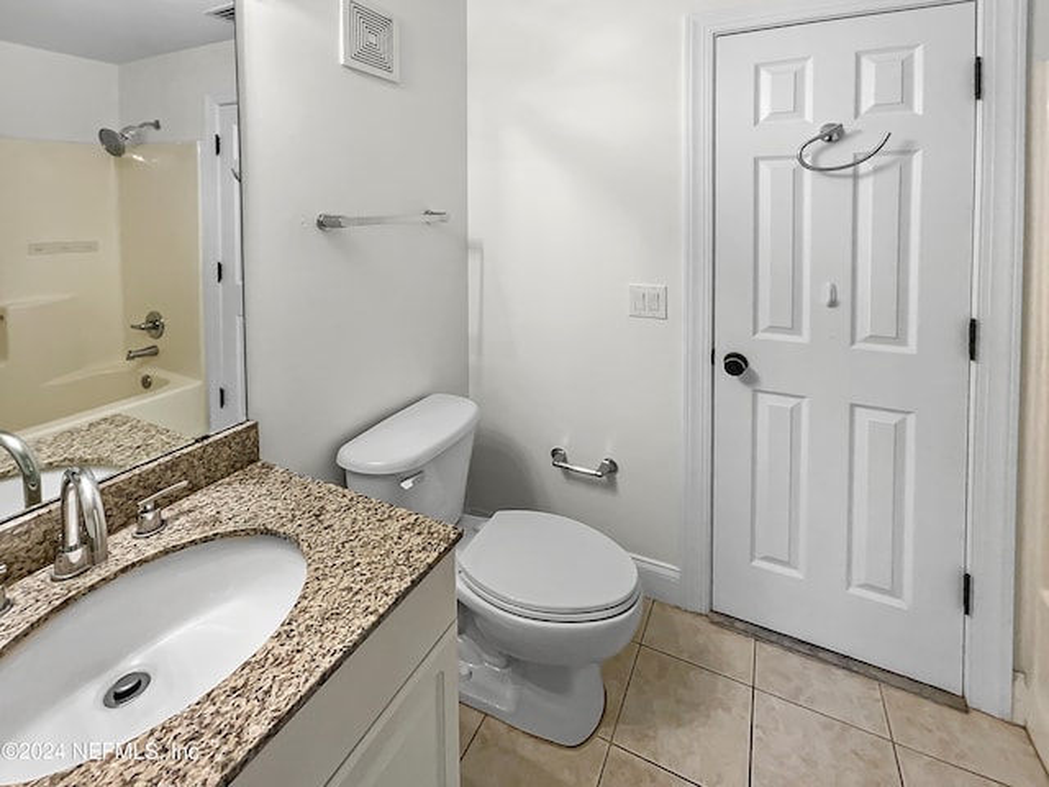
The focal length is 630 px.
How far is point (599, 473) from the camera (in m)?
2.15
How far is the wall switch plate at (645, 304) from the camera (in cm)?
193.9
